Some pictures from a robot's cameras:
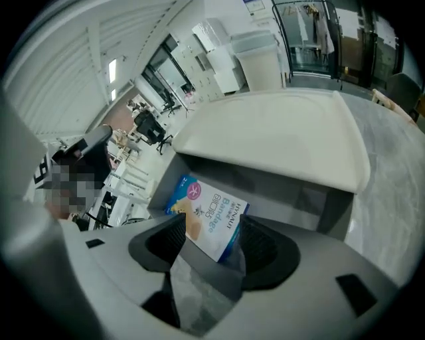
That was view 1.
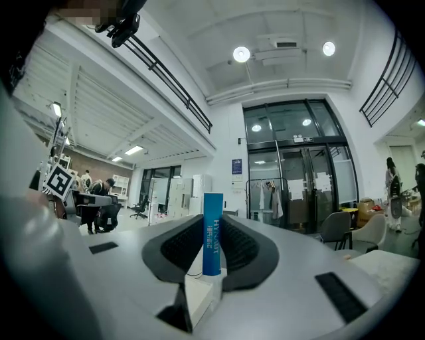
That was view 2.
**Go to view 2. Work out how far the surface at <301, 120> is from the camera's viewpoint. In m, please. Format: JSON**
{"value_m": 2.53}

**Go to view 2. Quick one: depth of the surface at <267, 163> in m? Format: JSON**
{"value_m": 2.68}

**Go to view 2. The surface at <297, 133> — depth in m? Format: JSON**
{"value_m": 2.52}

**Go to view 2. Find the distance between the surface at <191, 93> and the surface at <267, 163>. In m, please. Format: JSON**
{"value_m": 3.12}

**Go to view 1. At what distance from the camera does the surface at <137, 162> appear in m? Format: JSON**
{"value_m": 3.29}

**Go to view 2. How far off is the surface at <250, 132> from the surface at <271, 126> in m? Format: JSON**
{"value_m": 0.72}

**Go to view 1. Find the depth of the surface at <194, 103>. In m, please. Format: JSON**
{"value_m": 2.93}

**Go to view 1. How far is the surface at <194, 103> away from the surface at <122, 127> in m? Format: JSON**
{"value_m": 4.29}

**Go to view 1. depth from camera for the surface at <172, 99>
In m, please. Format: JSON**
{"value_m": 3.58}

